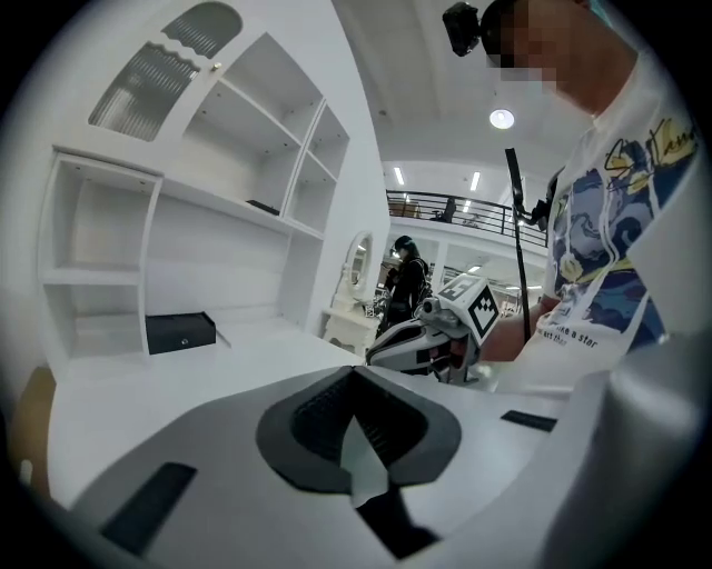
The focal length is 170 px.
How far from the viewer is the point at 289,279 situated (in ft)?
3.002

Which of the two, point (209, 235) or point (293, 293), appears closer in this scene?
point (209, 235)

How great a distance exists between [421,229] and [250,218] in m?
3.782

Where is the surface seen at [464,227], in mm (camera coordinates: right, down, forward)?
(2469, -1302, 3339)

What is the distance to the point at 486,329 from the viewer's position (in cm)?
16.9

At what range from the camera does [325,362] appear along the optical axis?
24.15 inches

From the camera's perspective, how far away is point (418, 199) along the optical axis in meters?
3.886

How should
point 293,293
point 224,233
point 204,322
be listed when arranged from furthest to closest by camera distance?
point 293,293
point 224,233
point 204,322

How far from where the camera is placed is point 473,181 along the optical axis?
11.067 ft

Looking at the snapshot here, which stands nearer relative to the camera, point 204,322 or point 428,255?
point 204,322

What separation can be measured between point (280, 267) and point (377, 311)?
0.991 meters

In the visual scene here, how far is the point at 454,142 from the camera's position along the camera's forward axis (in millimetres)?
2731

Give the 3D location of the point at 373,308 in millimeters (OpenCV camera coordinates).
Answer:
(164, 236, 1604)

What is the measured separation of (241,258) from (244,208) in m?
0.314

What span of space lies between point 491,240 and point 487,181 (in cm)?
157.4

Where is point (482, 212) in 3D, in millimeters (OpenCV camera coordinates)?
(3227, -1833, 3518)

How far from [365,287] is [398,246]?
2.068 ft

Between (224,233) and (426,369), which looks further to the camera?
(224,233)

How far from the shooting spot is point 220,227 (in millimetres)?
560

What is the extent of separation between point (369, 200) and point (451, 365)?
182.7cm

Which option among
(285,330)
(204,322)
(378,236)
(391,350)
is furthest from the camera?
(378,236)

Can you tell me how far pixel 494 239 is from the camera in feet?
10.233

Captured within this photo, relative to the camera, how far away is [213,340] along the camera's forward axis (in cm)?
48.3
